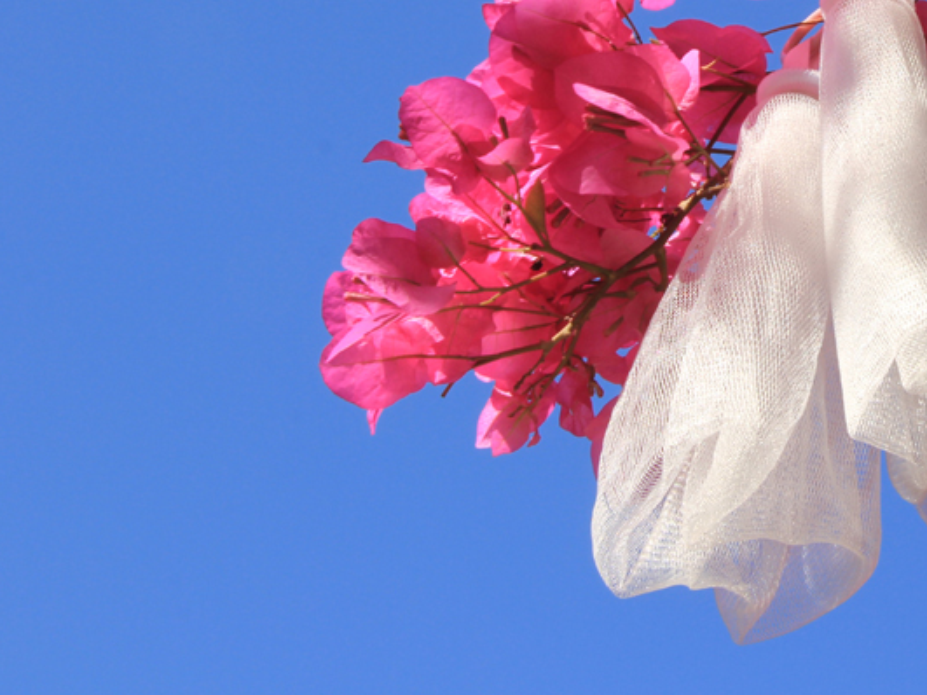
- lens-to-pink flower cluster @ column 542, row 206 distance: 54.9 centimetres
